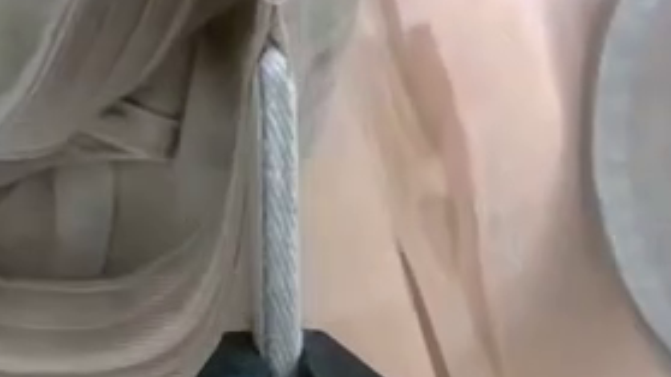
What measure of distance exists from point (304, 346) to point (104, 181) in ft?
0.346

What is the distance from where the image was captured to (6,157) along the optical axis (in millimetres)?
178

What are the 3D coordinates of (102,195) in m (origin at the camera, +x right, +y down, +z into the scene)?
(-0.057, 0.002, 0.186)

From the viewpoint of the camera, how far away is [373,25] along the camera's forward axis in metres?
0.204

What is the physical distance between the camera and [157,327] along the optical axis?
0.172 m

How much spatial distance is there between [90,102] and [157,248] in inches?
1.51

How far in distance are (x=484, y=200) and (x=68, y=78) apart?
0.104 metres

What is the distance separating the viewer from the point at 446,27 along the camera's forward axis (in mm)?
204

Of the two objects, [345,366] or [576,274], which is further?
[576,274]

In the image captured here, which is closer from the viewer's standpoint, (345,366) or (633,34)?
(345,366)

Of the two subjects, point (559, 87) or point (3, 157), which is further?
point (559, 87)

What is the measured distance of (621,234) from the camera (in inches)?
7.86

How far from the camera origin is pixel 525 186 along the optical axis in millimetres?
200

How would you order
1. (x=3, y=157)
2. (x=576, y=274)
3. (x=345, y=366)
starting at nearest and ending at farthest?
(x=345, y=366) < (x=3, y=157) < (x=576, y=274)

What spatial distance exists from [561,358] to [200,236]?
0.091 metres

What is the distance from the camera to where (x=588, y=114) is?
0.203m

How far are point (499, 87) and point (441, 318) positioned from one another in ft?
0.192

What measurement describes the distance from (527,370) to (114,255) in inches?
4.09

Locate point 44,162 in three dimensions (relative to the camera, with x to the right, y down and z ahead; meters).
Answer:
(-0.071, -0.007, 0.184)

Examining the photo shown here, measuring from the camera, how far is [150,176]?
187 millimetres

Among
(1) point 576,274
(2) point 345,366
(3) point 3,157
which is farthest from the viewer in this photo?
(1) point 576,274

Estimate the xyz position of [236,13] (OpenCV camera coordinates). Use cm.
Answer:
(-2.3, -4.1, 18.3)

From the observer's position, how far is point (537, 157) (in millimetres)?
201
